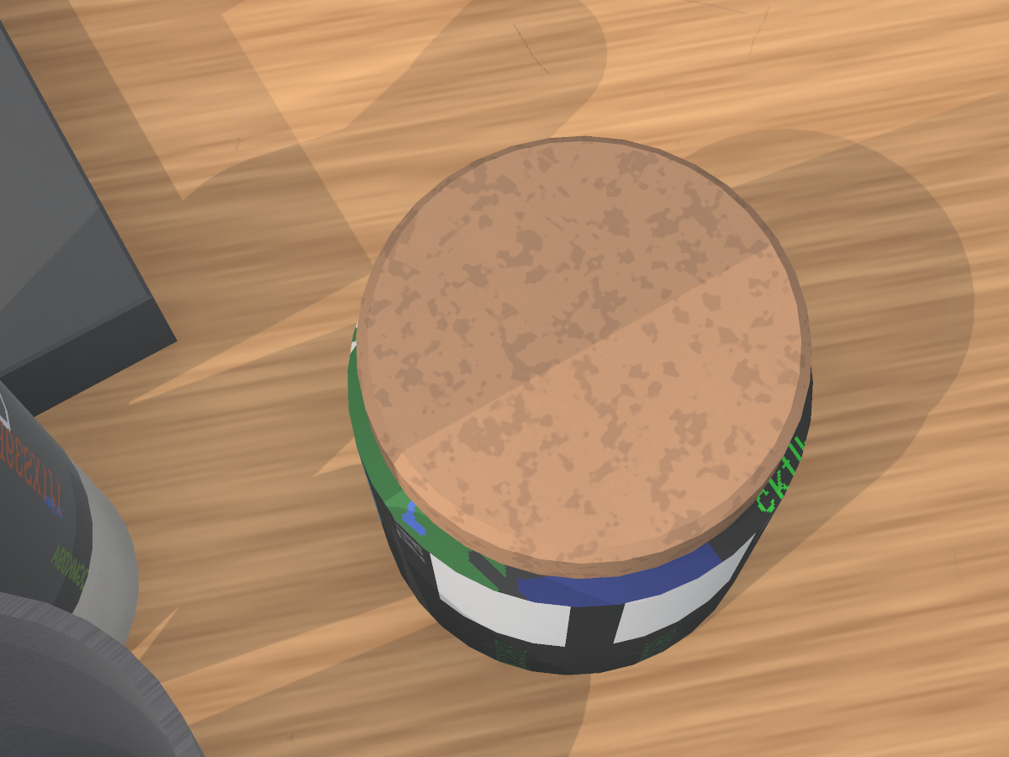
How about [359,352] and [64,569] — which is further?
[64,569]

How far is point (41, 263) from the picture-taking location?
1.124 feet

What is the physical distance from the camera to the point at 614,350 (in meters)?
0.262

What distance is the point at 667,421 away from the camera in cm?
25.8

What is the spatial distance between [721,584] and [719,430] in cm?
5.3

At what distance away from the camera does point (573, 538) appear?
0.826 feet

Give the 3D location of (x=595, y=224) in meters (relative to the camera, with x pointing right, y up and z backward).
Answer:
(0.015, 0.025, -0.269)

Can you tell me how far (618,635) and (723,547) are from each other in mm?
36

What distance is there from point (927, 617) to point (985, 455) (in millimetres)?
39

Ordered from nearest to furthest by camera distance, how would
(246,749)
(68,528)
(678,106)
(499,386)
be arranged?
(499,386) → (68,528) → (246,749) → (678,106)

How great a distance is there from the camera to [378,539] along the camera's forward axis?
0.351 meters

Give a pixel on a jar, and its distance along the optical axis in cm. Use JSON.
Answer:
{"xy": [578, 399], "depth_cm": 25.9}

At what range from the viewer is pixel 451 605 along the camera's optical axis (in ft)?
1.001

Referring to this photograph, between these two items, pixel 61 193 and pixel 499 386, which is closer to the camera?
pixel 499 386

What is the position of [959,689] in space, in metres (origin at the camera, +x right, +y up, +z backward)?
(0.094, -0.064, -0.339)

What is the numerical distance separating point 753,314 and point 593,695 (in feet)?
0.359

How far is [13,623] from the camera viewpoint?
237 millimetres

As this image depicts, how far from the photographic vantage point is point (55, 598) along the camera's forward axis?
0.964ft
